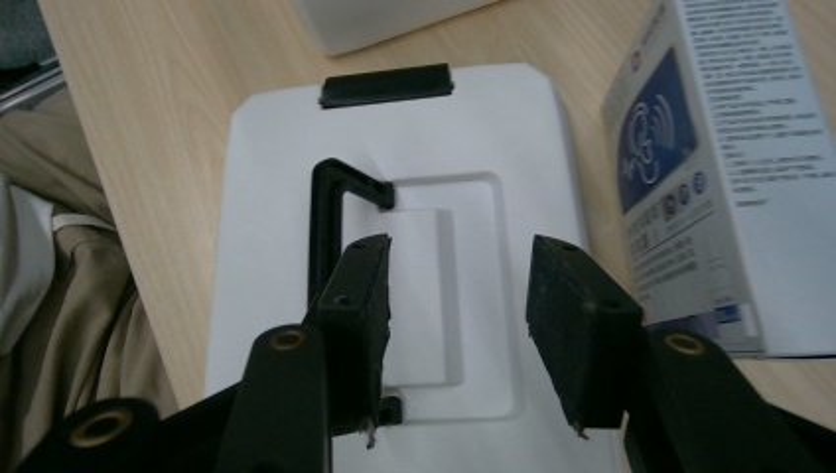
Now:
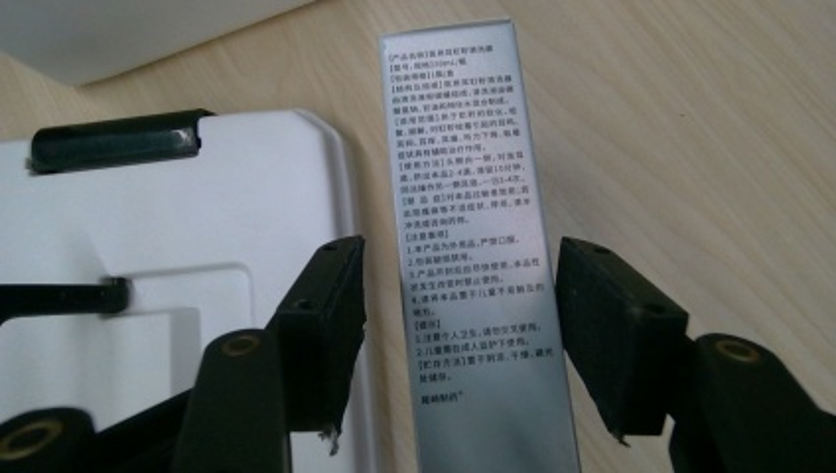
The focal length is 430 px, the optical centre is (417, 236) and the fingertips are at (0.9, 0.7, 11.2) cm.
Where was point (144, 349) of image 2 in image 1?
[416, 238]
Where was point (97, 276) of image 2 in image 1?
[379, 178]
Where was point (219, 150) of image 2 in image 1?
[468, 91]
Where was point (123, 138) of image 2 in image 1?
[391, 83]
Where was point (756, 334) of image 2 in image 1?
out of view
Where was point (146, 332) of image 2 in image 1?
[416, 222]
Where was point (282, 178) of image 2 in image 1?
[522, 111]
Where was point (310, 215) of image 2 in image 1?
[546, 140]
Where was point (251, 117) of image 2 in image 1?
[493, 67]
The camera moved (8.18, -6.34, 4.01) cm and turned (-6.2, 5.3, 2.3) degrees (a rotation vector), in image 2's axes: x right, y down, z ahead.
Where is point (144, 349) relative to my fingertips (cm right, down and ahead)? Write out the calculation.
In image 1: (416, 238)
Lens distortion: small
Without the rotation = (416, 238) rotated by (6.2, -5.3, -2.3) degrees = (375, 192)
Parallax in x = 375 − 144 = 231 px
Pixels from centre = 375 − 417 = -42 px
Depth = (focal length × move right − pixels from centre × move ahead) / parallax = (430 × 8.18 − (-42) × 4.01) / 231 = (3517.4 − (-168.42)) / 231 = 3685.82 / 231 = 16.0 cm
Right of the camera = (x − centre x) × depth / focal length = (144 − 417) × 16.0 / 430 = -10.2 cm
Down from the camera = (y − centre y) × depth / focal length = (349 − 236) × 16.0 / 430 = 4.2 cm
Offset = (right, down, depth) − fingertips = (-10.2, 4.2, 16.0) − (0.9, 0.7, 11.2) = (-11.1, 3.5, 4.8) cm
Is that point where the fingertips would close? no
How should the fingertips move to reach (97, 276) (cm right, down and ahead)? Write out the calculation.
In image 1: (379, 178)
Lens distortion: small
Without the rotation = (379, 178) rotated by (6.2, -5.3, -2.3) degrees = (334, 131)
Parallax in x = 334 − 97 = 237 px
Pixels from centre = 334 − 417 = -83 px
Depth = (focal length × move right − pixels from centre × move ahead) / parallax = (430 × 8.18 − (-83) × 4.01) / 237 = (3517.4 − (-332.83)) / 237 = 3850.23 / 237 = 16.2 cm
Right of the camera ≈ -12.2 cm
Down from the camera ≈ 1.6 cm
Offset = (right, down, depth) − fingertips = (-12.2, 1.6, 16.2) − (0.9, 0.7, 11.2) = (-13.1, 0.9, 5.0) cm
Is that point where the fingertips would close? no
